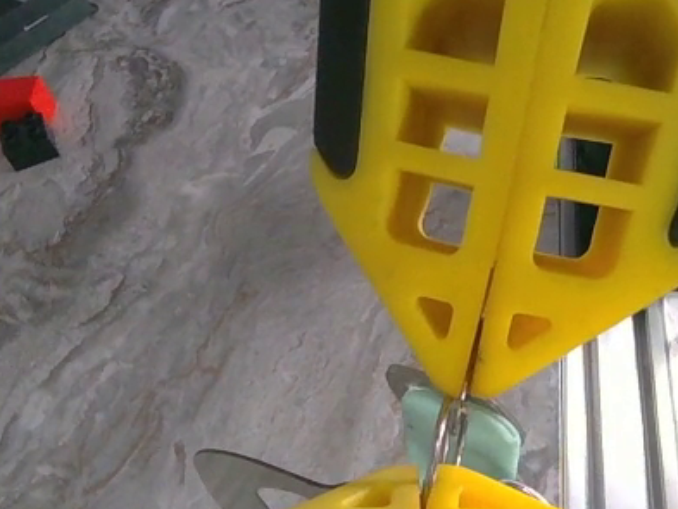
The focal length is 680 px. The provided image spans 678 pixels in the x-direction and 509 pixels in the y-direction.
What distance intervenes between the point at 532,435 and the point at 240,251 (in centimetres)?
21.2

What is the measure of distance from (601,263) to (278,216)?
379mm

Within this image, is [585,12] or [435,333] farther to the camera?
[435,333]

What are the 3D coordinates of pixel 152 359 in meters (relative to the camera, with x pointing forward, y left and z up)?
(0.402, 0.106, -0.061)

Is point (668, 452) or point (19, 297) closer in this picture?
point (668, 452)

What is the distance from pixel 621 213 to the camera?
0.080 meters

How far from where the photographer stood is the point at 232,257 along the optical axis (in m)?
0.438

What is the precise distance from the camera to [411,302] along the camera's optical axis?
0.092 meters

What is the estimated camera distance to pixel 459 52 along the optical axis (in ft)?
0.296

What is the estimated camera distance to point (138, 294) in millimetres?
430

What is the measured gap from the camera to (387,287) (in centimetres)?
9.2

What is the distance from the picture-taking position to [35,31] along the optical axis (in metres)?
0.579

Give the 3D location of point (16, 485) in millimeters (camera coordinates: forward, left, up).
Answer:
(366, 166, -120)

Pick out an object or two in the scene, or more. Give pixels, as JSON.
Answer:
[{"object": "mint-headed key", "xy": [492, 442]}]

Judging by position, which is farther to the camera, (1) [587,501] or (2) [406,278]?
(1) [587,501]

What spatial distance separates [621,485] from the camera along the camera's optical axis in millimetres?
324

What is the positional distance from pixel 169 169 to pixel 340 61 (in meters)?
0.429

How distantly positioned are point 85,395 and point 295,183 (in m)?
0.186
